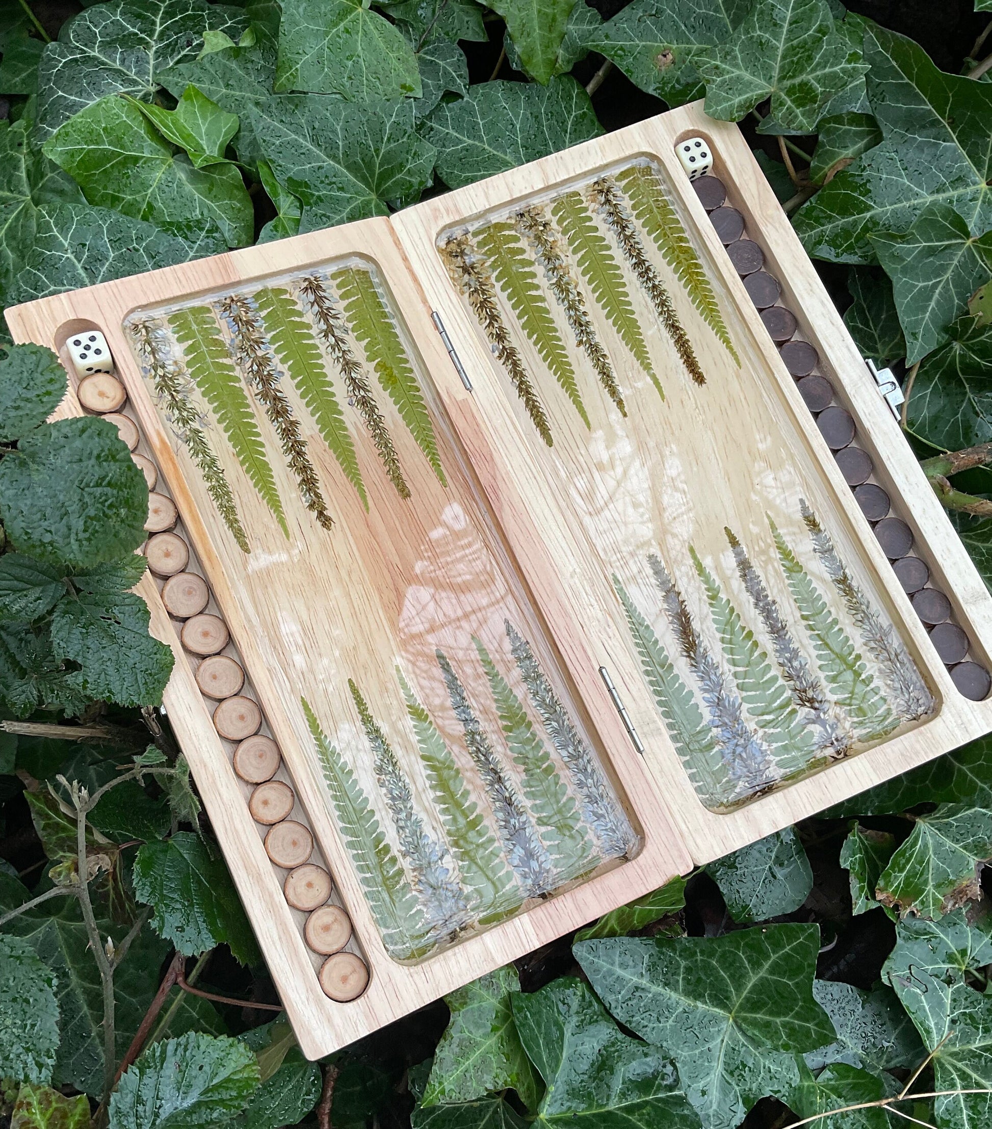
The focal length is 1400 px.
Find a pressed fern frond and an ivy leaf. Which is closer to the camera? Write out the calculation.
Pressed fern frond: at (368, 849), depth: about 42.2 cm
Ivy leaf: at (343, 155), depth: about 47.6 cm
Depths: 42.2 < 47.6
Answer: pressed fern frond
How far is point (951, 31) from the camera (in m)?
0.538
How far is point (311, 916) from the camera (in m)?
0.407
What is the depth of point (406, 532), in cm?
44.3
